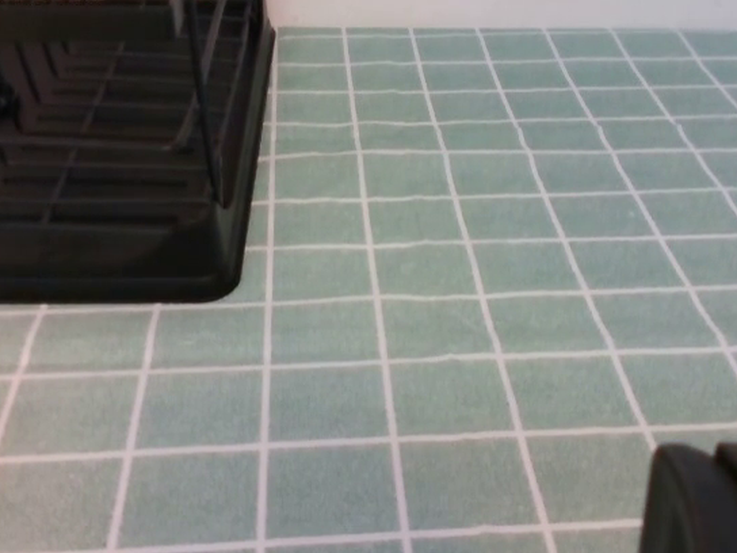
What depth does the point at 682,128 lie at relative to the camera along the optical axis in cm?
52.2

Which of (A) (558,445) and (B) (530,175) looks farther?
(B) (530,175)

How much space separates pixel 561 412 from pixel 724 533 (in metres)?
0.26

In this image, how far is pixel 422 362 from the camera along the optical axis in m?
0.36

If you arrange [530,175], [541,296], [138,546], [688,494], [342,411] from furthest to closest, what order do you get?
[530,175] → [541,296] → [342,411] → [138,546] → [688,494]

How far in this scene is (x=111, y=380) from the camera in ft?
1.14

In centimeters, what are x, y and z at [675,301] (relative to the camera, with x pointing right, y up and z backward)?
(14.8, -1.2, -39.7)

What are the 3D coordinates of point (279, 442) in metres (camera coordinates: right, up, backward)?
(-0.035, -0.066, -0.326)

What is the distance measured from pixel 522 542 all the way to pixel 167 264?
0.20 m

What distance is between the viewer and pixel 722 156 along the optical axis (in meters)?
0.50

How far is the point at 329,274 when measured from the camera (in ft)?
1.33

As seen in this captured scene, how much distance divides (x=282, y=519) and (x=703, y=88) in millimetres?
428

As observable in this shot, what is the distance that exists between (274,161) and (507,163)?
0.14m

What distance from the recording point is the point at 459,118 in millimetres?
522

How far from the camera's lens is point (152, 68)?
0.52 m

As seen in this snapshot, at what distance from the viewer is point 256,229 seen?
430mm

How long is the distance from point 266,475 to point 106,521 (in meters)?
0.06

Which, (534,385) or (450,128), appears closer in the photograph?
(534,385)

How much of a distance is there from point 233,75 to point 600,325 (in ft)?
0.88

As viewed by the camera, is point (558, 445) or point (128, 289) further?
point (128, 289)

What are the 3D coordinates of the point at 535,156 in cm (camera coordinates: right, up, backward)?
(10.1, 7.2, -49.2)

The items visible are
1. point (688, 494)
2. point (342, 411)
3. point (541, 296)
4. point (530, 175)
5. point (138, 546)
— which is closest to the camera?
point (688, 494)

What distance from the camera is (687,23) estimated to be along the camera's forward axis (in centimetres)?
62.6
